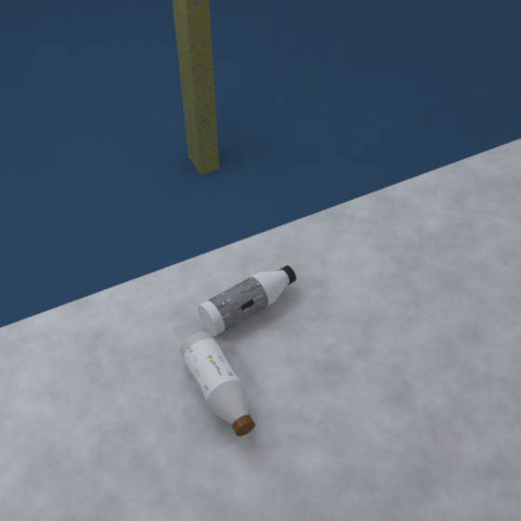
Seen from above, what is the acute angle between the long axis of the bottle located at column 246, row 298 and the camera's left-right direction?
36 deg
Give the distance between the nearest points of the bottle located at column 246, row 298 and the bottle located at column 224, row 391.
11 mm
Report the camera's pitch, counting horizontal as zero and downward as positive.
48 deg
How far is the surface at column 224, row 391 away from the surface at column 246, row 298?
171 mm
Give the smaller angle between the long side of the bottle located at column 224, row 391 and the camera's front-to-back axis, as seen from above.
28 deg
